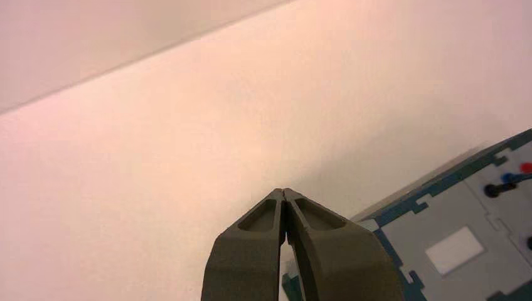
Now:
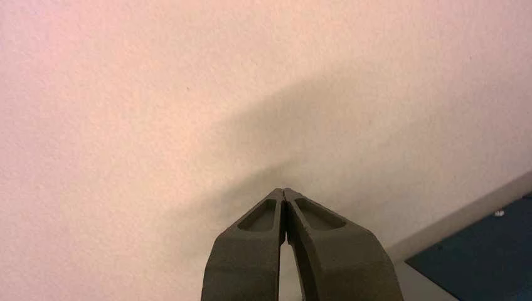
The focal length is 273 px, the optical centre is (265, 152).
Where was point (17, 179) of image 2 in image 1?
[128, 180]
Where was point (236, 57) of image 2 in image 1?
[257, 113]
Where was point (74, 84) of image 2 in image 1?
[165, 128]
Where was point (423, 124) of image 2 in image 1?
[364, 147]
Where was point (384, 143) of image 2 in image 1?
[342, 158]
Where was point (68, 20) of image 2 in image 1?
[164, 95]
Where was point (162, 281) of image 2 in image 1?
[210, 240]
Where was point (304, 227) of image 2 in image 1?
on the gripper
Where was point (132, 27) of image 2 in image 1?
[200, 98]
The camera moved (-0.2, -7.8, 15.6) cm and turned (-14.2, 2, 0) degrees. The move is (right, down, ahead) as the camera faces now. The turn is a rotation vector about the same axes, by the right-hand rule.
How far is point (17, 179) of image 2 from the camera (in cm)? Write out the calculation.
Match in image 1: (128, 180)
Lens distortion: small
Corrected for the turn = (128, 180) rotated by (14.2, -2, 0) degrees = (115, 112)
Shift in x = 115 - 17 = 98 px
Pixels from centre = 115 - 265 = -150 px
Depth = (focal length * move right - pixels from centre * move ahead) / shift = (273 * (-0.2) - (-150) * 15.6) / 98 = (-54.6 - (-2340)) / 98 = 2285.4 / 98 = 23.3 cm
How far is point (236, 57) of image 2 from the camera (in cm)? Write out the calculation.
Match in image 1: (257, 113)
Lens distortion: small
Corrected for the turn = (257, 113) rotated by (14.2, -2, 0) degrees = (246, 40)
Shift in y = 40 - 57 = -17 px
Pixels from centre = 40 - 152 = -112 px
Depth = (focal length * move down - pixels from centre * move ahead) / shift = (273 * (-7.8) - (-112) * 15.6) / (-17) = (-2129.4 - (-1747.2)) / (-17) = -382.2 / (-17) = 22.5 cm
